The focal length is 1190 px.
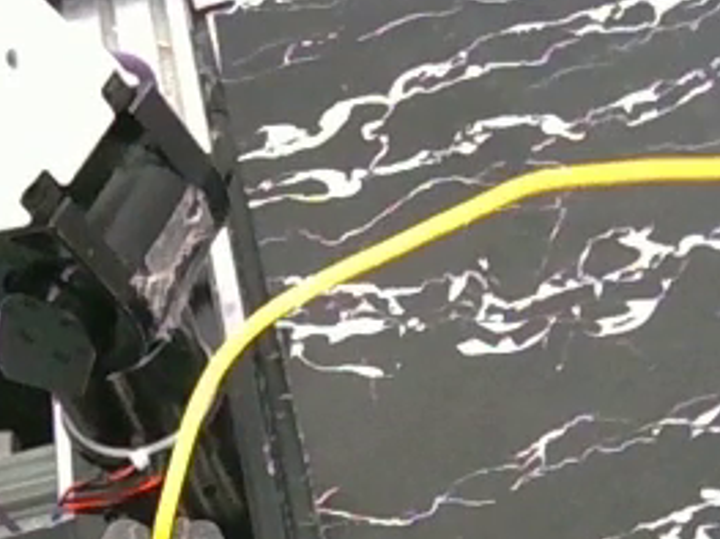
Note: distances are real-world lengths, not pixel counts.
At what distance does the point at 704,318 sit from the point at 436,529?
0.135 meters

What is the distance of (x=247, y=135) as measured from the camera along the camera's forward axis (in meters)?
0.594

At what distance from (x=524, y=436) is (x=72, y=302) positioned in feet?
0.591

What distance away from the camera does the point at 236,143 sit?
1.939 ft

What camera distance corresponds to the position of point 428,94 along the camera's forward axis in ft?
1.941

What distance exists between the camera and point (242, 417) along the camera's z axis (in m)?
0.473

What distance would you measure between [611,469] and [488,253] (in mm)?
118

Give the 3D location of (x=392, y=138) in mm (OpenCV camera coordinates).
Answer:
(13, -60, 574)

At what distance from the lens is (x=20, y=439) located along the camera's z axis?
1.604 ft

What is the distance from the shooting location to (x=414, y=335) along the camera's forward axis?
1.613ft

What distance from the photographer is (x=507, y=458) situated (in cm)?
44.6

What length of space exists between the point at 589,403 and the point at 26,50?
242 millimetres

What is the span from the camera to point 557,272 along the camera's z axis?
502 millimetres

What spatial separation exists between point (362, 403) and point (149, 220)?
13.6 cm

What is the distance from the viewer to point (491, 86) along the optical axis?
588mm

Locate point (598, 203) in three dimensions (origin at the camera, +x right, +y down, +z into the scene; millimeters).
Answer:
(99, -26, 525)

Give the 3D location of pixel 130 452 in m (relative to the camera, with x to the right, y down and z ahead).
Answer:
(-0.090, 0.071, 0.451)
